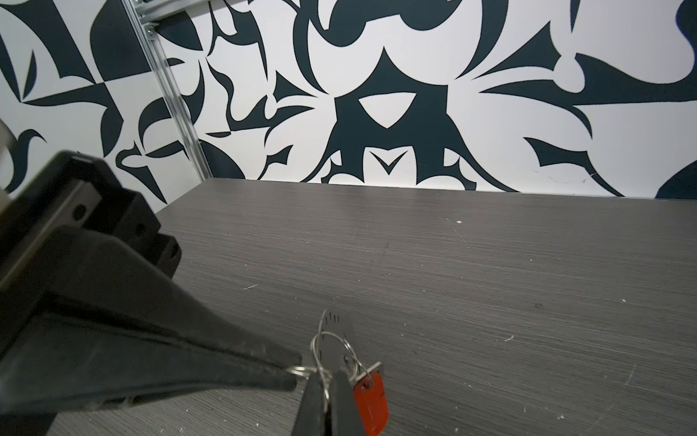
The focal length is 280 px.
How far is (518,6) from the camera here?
43.0cm

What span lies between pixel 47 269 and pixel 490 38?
563 mm

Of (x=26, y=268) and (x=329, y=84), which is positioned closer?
(x=26, y=268)

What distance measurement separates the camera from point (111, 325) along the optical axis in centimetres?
7.6

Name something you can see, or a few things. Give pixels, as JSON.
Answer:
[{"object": "red-orange tag", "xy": [372, 407]}]

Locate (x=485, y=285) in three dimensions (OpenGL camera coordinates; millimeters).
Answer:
(175, -82, -363)

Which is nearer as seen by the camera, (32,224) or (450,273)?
(32,224)

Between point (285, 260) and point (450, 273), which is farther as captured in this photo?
point (285, 260)

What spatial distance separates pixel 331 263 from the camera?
43.7 centimetres

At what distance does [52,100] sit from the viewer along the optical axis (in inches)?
21.03

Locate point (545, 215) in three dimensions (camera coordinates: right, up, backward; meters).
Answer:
(0.317, 0.002, -0.468)

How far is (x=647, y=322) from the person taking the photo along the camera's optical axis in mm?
298

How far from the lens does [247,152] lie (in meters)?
0.744

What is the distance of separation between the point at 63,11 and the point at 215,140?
359mm

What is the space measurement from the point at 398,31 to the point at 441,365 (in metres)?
0.486

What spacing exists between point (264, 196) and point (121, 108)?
15.46 inches

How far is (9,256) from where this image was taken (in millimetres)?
73

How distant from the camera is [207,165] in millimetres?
828
